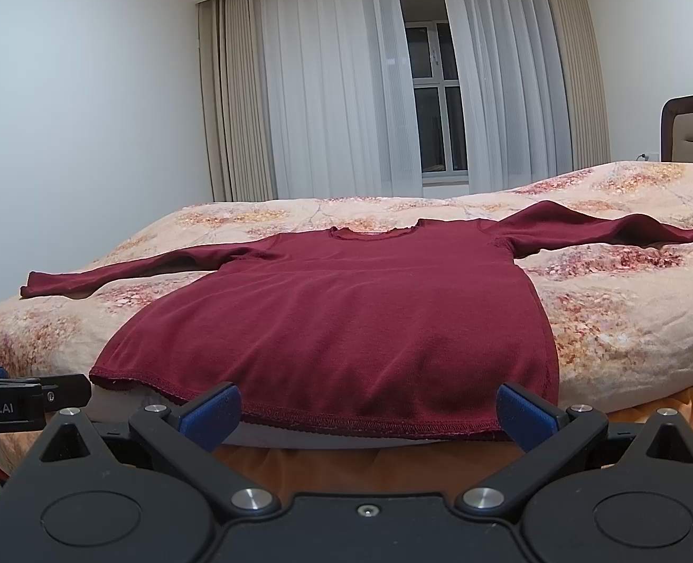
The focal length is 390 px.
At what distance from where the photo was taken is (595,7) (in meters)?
2.095

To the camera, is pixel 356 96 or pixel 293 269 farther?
pixel 356 96

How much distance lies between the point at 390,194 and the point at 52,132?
2320 mm

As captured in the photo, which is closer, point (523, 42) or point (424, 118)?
point (523, 42)

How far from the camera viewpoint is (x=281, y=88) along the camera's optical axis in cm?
281.9

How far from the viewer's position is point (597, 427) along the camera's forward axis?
0.072 m

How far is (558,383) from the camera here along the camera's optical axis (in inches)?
9.37

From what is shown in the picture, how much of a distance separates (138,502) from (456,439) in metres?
0.234

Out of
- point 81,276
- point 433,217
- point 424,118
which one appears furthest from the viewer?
point 424,118

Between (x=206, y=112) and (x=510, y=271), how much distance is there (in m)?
3.124

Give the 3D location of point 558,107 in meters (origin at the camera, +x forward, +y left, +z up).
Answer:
(2.555, -1.631, 1.376)

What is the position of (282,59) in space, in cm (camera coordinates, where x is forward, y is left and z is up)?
(274.8, 52.7, 174.8)

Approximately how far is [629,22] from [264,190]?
303.7 cm

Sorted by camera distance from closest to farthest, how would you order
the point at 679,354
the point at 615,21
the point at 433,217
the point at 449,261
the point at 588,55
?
the point at 679,354
the point at 449,261
the point at 433,217
the point at 615,21
the point at 588,55

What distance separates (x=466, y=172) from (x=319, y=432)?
11.057ft

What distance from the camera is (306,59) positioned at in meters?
2.733

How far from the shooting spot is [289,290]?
368 mm

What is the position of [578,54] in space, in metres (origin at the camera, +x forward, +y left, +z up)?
(2.358, -1.803, 1.829)

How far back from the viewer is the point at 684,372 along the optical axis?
22.4 centimetres

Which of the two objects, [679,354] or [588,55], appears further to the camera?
[588,55]

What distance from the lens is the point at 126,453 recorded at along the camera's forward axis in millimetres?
78

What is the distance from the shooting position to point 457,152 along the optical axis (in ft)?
11.407

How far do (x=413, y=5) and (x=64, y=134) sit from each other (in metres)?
2.867
